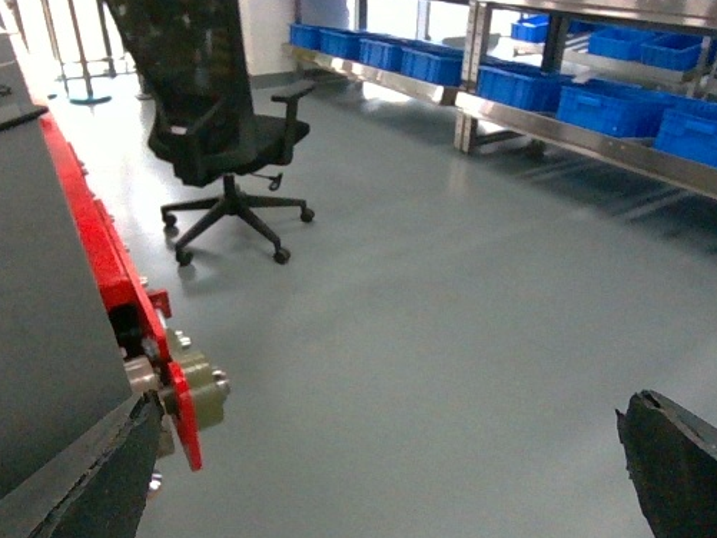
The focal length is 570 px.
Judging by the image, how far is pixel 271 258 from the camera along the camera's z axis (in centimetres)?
219.0

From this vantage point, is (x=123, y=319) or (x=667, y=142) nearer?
(x=123, y=319)

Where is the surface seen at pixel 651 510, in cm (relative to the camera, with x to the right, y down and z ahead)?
(4.7, 3.9, 9.3)

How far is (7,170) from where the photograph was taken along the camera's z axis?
0.806m

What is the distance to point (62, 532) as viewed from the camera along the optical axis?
6.8 centimetres

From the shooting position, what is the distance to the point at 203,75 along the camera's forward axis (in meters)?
1.836

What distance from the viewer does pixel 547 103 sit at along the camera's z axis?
2.726m

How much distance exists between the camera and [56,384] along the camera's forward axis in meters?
0.426

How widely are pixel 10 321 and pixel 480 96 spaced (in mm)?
2780

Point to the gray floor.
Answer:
[441,311]

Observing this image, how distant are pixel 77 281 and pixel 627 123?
2406 mm

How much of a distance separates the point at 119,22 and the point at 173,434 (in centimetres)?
169.3

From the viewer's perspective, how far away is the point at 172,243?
2.268m

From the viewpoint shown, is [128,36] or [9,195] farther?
[128,36]

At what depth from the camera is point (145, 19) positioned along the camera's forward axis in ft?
5.678

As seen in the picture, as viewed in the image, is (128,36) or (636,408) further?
(128,36)

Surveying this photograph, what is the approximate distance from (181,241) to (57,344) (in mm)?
1724

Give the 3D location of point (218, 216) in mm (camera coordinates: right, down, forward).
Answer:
(-546, -203, 2218)

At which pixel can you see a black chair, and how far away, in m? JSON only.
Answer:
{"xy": [205, 109], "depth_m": 1.933}
